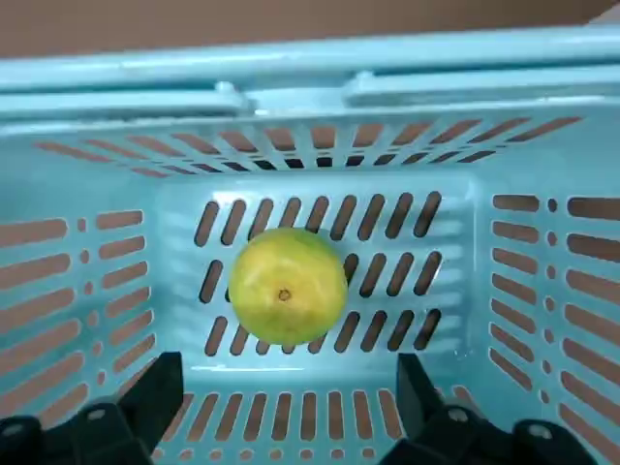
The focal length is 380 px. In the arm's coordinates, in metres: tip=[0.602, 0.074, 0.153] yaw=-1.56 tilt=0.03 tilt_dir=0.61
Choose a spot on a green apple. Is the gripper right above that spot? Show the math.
Green apple: pixel (287, 286)
Spot straight below the gripper: (303, 303)
Gap right in the picture ≈ -0.010 m
Gap up in the picture ≈ 0.011 m
Picture right, in the arm's axes = (cos(yaw), sin(yaw)) = (cos(-1.56), sin(-1.56)) = (0.011, -1.000)
Picture up, in the arm's axes = (-sin(yaw), cos(yaw)) = (1.000, 0.011)
Move = gap right × picture right + gap up × picture up = -0.010 × (0.011, -1.000) + 0.011 × (1.000, 0.011) = (0.011, 0.010) m
Target = tip + move = (0.602, 0.074) + (0.011, 0.010) = (0.613, 0.084) m
Distance to move = √(0.011² + 0.010²) = 0.015 m
Lined up (within 0.02 m)? 0.015 < 0.02, so yes
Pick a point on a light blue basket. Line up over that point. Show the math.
Light blue basket: pixel (332, 139)
Spot straight below the gripper: (303, 303)
Gap right in the picture ≈ 0.018 m
Gap up in the picture ≈ 0.093 m
Picture right, in the arm's axes = (cos(yaw), sin(yaw)) = (cos(-1.56), sin(-1.56)) = (0.011, -1.000)
Picture up, in the arm's axes = (-sin(yaw), cos(yaw)) = (1.000, 0.011)
Move = gap right × picture right + gap up × picture up = 0.018 × (0.011, -1.000) + 0.093 × (1.000, 0.011) = (0.093, -0.017) m
Target = tip + move = (0.602, 0.074) + (0.093, -0.017) = (0.695, 0.057) m
Distance to move = √(0.093² + (-0.017)²) = 0.095 m
Already lined up (within 0.02 m)? 0.095 ≥ 0.02, so no
